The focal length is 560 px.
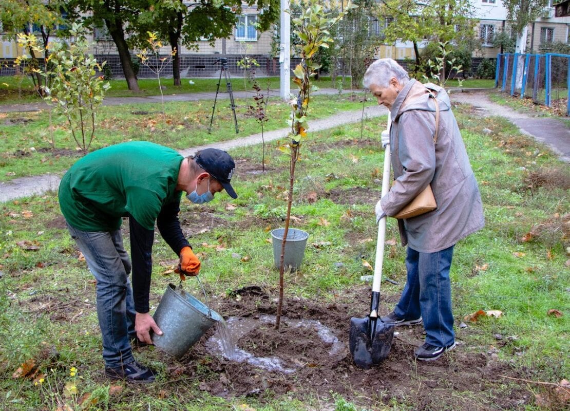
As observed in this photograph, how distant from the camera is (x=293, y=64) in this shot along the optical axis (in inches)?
1341

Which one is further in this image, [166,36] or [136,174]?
[166,36]

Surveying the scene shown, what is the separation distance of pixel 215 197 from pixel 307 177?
1.31 meters

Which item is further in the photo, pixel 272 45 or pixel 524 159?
pixel 272 45

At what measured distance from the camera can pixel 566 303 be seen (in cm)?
435

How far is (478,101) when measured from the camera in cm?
2116

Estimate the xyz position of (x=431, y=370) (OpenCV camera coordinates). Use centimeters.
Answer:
(93, 105, 356)

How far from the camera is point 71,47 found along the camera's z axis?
816cm

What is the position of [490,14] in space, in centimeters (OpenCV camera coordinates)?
(1414, -1318, 3859)

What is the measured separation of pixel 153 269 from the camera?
504 centimetres

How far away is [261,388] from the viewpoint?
3332 mm

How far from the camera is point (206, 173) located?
2.93 m

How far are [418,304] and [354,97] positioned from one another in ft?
56.4

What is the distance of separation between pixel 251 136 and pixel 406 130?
9.26m

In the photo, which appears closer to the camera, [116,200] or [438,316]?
[116,200]

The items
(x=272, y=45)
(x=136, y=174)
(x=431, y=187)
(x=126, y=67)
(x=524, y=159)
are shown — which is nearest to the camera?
(x=136, y=174)

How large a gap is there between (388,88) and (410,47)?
3773 cm

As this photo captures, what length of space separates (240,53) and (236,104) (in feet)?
54.1

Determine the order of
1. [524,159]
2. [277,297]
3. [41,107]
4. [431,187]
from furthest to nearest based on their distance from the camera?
[41,107]
[524,159]
[277,297]
[431,187]

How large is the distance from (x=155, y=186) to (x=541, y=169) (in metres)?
6.64

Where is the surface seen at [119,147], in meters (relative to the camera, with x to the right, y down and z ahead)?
(-0.89, -0.31, 3.02)

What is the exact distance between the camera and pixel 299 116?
11.8 feet

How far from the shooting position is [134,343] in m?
3.77
